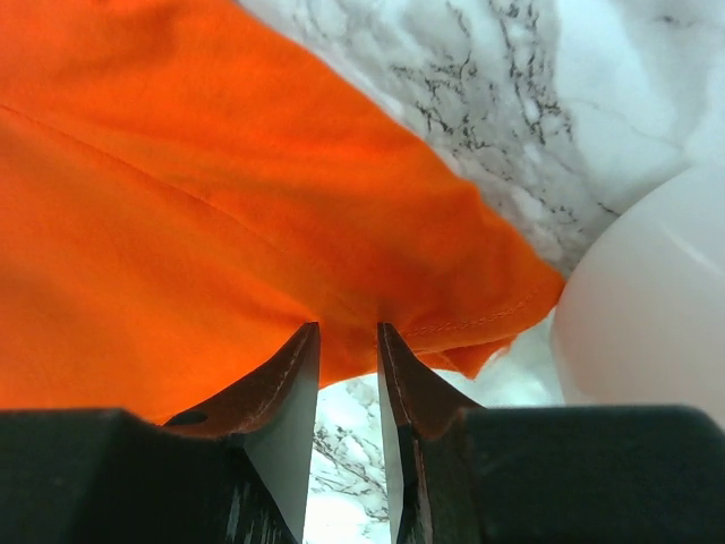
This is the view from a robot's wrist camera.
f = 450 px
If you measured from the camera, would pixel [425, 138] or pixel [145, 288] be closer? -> Pixel [425, 138]
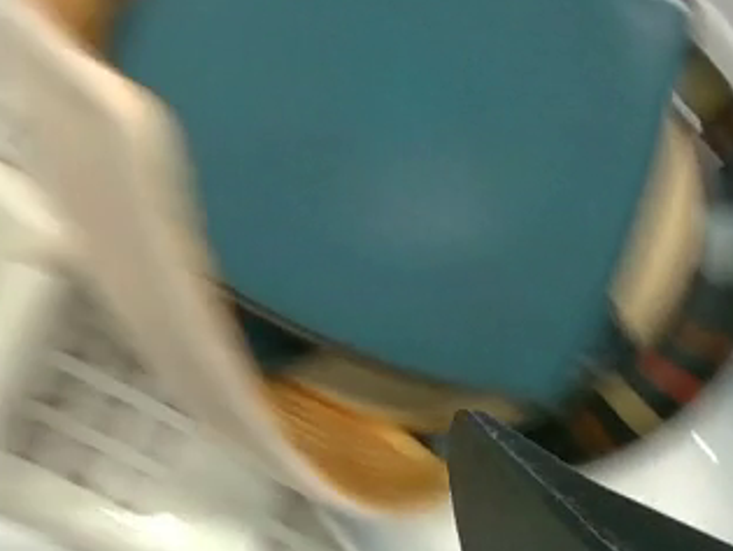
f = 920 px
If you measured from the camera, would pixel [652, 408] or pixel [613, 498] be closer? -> Pixel [613, 498]
